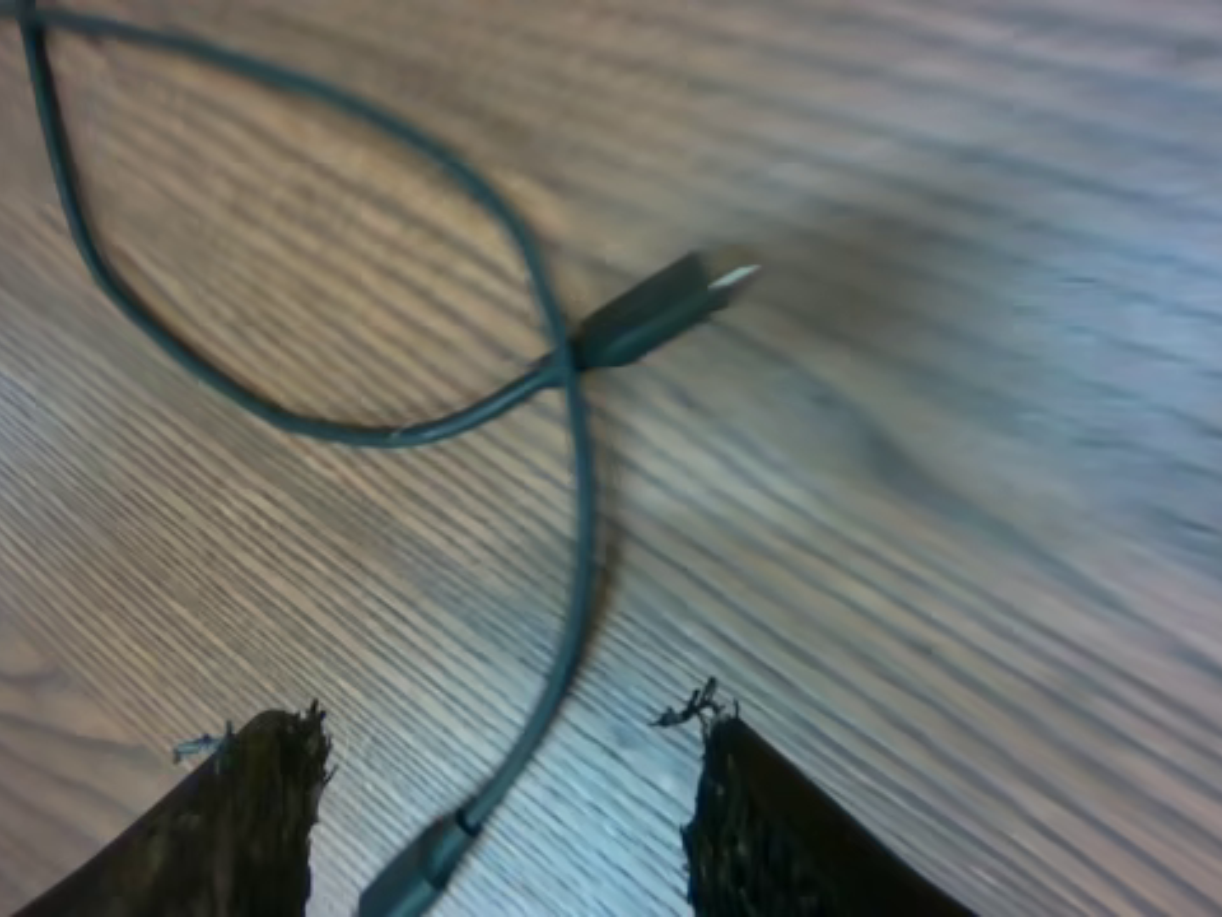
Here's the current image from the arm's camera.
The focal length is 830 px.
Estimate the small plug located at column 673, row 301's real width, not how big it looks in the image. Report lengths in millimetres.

11

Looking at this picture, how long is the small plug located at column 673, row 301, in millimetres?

35

